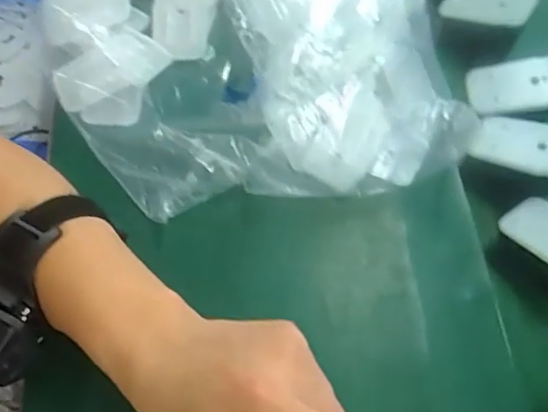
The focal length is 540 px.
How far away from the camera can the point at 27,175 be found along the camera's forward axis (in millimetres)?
325

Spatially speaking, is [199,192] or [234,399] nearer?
[234,399]

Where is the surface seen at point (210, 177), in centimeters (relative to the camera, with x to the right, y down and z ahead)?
(-4.4, -1.9, 37.0)

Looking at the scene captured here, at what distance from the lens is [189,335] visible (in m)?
0.240

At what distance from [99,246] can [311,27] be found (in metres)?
0.244

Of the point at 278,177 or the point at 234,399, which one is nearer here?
the point at 234,399

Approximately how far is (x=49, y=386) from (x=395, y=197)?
252 millimetres

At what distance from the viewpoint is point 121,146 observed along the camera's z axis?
1.270 feet

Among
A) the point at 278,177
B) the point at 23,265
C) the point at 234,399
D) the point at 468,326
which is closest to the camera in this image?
the point at 234,399

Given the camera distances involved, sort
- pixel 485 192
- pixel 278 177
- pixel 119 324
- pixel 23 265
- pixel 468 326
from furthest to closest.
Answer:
pixel 485 192, pixel 278 177, pixel 468 326, pixel 23 265, pixel 119 324

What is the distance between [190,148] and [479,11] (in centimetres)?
26.1

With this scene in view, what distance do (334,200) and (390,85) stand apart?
101mm

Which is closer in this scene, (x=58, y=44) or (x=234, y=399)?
(x=234, y=399)

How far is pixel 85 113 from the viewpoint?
0.400m

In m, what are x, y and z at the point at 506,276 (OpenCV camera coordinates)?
(0.163, 0.050, 0.377)

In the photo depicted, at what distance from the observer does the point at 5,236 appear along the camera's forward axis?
0.925 ft

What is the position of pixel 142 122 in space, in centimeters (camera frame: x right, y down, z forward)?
(-9.4, -5.8, 38.8)

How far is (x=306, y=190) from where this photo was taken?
0.375 m

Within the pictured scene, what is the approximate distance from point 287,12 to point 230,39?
0.050 metres

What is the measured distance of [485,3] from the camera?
448mm

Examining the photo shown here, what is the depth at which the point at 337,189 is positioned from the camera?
0.381 meters

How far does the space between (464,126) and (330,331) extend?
0.154 metres

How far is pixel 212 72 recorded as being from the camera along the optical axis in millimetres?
433
